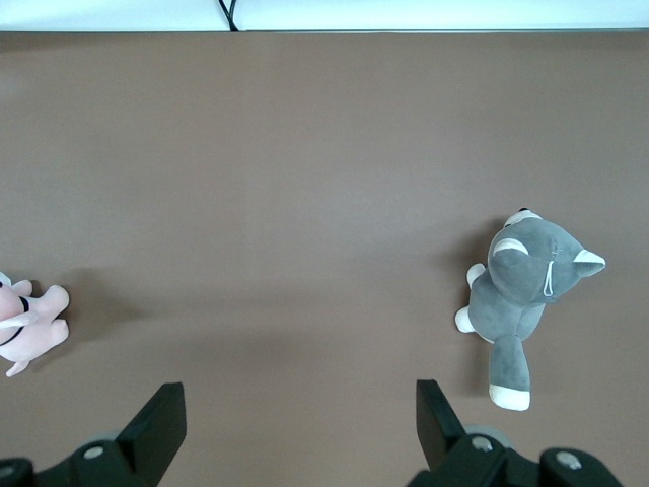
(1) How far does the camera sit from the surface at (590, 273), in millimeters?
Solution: Looks like 488 millimeters.
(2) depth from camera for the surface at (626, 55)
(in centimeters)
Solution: 63.7 centimeters from the camera.
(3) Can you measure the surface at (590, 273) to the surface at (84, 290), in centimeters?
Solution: Just about 74.2 centimeters.
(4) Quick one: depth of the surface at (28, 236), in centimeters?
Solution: That's 63.5 centimeters.
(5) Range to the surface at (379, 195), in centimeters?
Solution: About 63.8 centimeters.
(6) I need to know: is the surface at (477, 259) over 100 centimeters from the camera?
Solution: Nope
